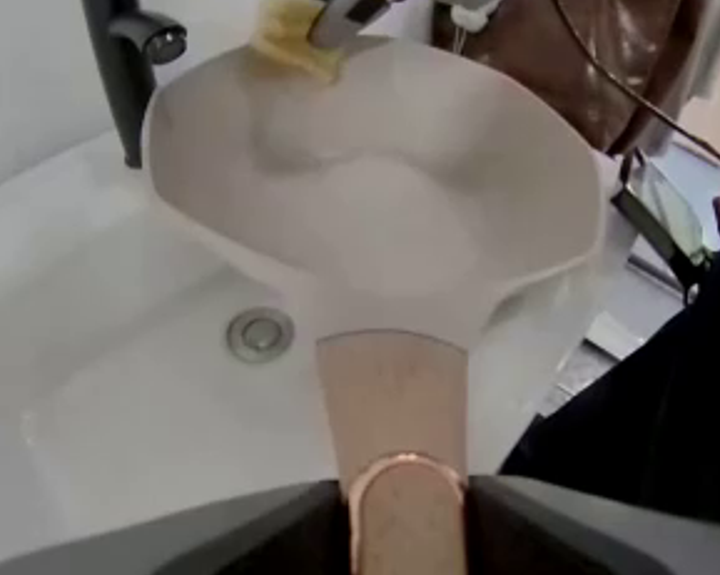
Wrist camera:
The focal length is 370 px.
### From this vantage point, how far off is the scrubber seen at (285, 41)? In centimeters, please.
I'd estimate 27.3 centimeters.

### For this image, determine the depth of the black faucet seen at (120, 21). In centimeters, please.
Close to 19.5 centimeters.

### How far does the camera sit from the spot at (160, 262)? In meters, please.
Approximately 0.301 meters.

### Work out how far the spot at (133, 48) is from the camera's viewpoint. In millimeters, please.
Somewhere near 225 millimeters.

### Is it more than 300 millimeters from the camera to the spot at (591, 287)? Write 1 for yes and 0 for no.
0

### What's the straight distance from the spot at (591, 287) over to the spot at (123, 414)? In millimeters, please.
352 millimeters

